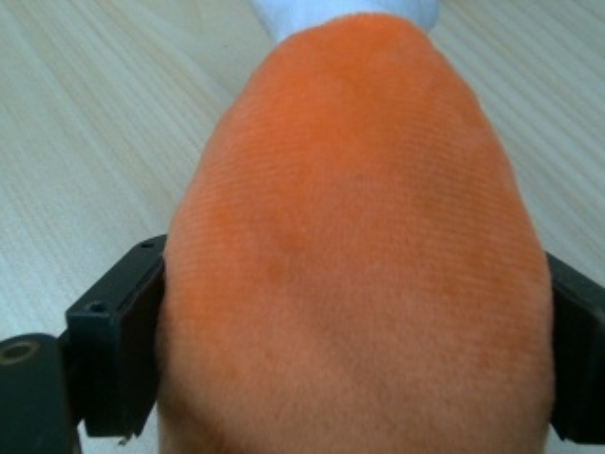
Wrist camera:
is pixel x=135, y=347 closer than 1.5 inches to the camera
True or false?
false
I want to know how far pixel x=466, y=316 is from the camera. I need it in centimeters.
It's about 6.3 centimeters away.
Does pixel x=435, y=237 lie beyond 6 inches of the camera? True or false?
false
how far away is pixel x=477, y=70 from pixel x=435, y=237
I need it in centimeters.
It's about 10.3 centimeters.
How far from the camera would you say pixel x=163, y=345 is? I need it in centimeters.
Somewhere near 7.2 centimeters.
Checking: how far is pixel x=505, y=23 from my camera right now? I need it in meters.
Maybe 0.149 meters.
